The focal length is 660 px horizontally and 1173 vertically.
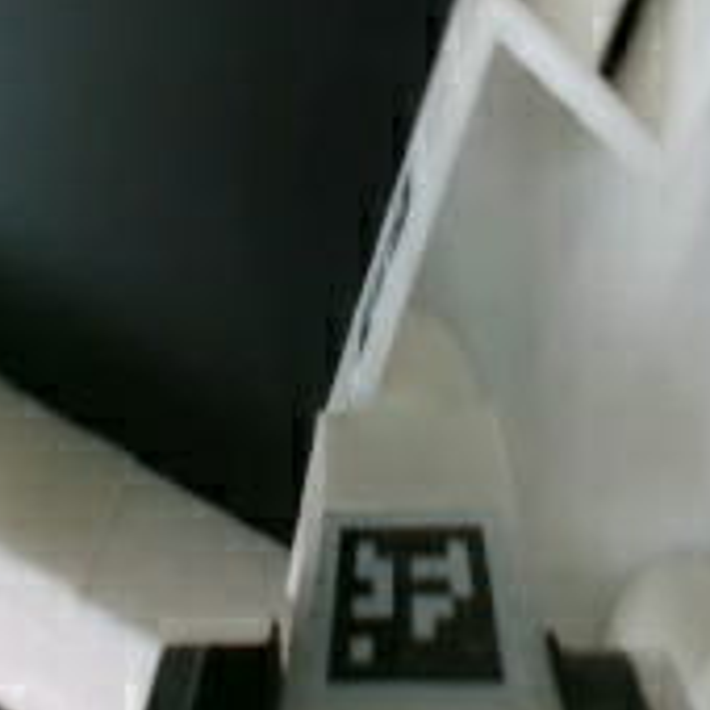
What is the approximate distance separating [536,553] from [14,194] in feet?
0.408

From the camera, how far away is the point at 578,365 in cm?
14.1

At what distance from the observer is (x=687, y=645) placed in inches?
5.35

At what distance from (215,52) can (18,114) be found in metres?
0.044

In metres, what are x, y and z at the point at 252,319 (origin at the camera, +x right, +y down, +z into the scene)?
(-0.023, -0.004, 0.147)

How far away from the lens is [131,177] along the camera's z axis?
14.2cm

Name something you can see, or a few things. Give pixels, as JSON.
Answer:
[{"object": "block", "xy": [407, 595]}]

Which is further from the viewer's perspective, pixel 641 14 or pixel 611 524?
pixel 611 524

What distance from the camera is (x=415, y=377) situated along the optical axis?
132 mm

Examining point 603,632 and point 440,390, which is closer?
point 440,390

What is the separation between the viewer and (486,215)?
13.5 centimetres

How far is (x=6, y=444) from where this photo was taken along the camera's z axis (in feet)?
0.475

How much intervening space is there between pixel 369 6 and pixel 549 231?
0.045 meters

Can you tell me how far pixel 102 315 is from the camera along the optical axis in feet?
0.490

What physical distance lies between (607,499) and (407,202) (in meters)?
0.064

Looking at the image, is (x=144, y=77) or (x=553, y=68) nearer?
(x=553, y=68)

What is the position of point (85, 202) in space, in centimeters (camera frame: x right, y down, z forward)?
(-5.8, -1.9, 14.4)

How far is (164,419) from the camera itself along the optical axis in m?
0.154
